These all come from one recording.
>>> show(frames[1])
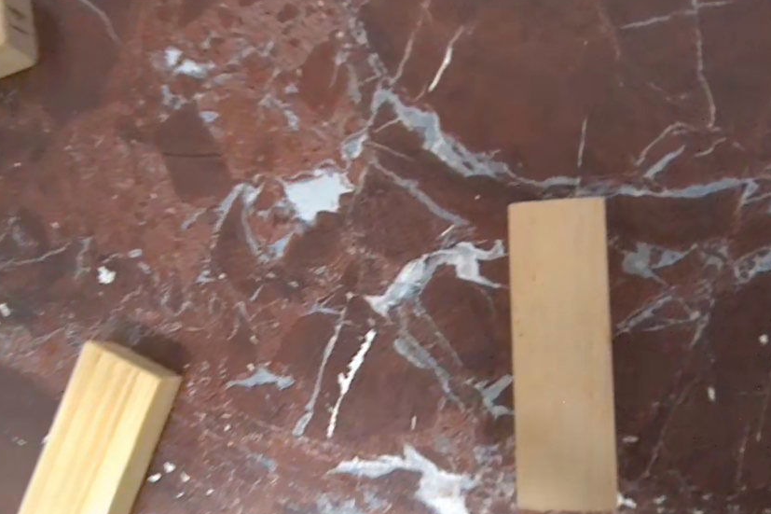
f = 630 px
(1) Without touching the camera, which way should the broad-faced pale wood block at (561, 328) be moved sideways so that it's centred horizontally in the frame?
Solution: Left
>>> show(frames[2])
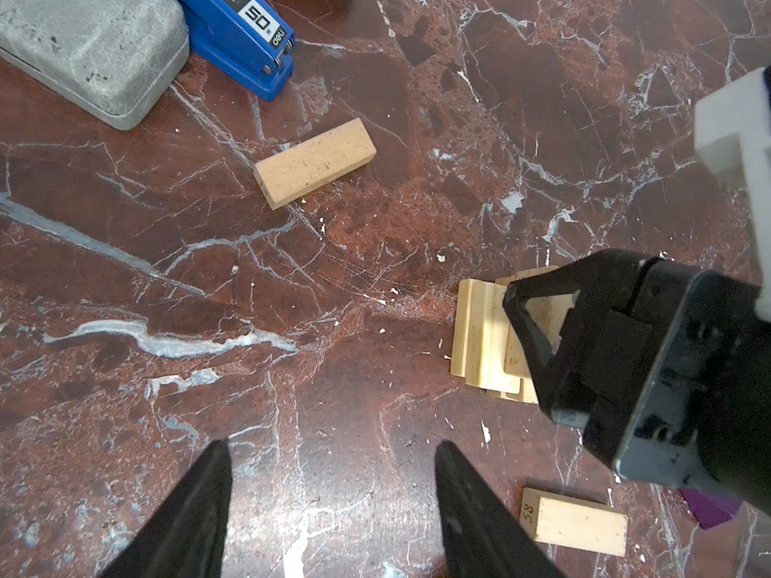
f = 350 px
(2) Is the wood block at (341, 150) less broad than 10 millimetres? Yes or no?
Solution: No
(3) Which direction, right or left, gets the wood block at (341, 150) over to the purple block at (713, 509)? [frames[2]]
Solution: Right
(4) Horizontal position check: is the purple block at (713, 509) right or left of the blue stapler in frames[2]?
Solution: Right
